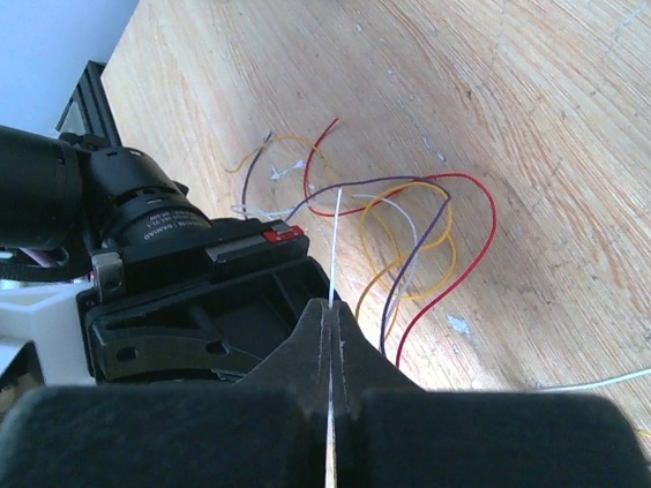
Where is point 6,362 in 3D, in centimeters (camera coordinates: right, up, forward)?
(-11.9, -4.4, 17.1)

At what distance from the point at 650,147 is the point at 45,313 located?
0.28 metres

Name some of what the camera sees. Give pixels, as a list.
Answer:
- zip tie (334, 242)
- wires (427, 231)

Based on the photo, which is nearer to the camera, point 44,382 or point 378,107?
point 44,382

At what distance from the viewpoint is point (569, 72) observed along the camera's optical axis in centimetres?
24.2

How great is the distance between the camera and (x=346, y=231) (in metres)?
0.33

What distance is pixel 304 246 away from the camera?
22.6 cm

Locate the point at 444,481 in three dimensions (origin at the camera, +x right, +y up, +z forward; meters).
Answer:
(0.008, -0.015, 0.029)

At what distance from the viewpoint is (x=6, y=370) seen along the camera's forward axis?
6.82 inches

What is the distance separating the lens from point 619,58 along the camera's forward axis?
22.7cm

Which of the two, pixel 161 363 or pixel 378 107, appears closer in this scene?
pixel 161 363

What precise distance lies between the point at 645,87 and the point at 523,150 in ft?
0.21

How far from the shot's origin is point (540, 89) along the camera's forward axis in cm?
25.2

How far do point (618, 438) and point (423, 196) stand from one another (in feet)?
0.89

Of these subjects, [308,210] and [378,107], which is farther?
[308,210]

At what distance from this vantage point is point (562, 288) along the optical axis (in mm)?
232

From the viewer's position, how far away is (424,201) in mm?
293

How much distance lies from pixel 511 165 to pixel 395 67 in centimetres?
11.7
